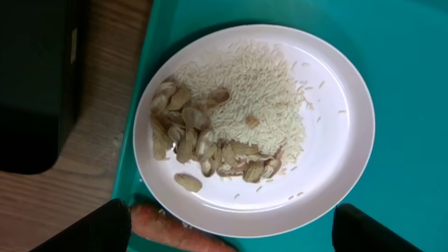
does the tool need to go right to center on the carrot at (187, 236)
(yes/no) No.
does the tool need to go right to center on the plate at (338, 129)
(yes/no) Yes.
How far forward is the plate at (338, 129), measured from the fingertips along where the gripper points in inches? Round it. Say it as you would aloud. Six inches.
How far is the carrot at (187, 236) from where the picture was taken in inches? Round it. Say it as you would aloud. Eleven inches.
